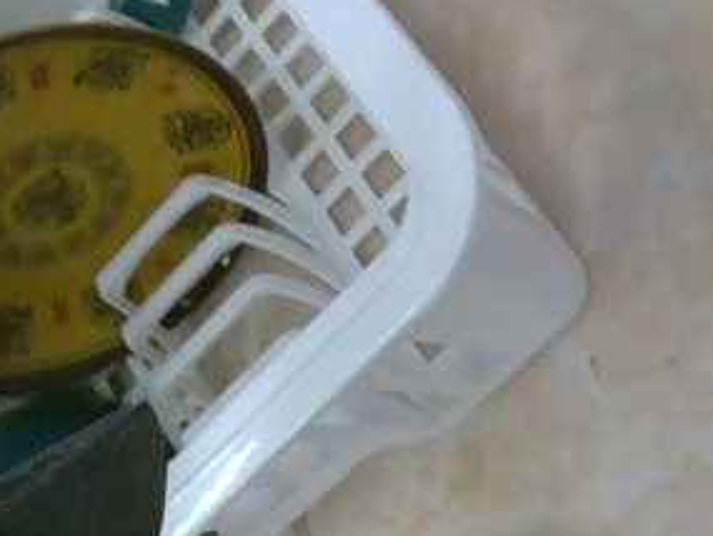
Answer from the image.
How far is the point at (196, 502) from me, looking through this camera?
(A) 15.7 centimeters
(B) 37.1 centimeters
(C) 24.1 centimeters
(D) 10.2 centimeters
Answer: C
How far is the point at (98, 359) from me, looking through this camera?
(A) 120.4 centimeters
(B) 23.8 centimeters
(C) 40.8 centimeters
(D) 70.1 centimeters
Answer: C
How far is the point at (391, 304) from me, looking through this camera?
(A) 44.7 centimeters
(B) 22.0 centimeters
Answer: B
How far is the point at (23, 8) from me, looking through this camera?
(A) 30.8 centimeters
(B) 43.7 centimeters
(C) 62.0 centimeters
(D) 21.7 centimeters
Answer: B
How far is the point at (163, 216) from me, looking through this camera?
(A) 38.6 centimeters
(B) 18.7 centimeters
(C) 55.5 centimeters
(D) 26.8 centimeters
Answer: A
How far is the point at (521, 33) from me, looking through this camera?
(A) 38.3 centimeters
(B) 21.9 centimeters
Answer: A
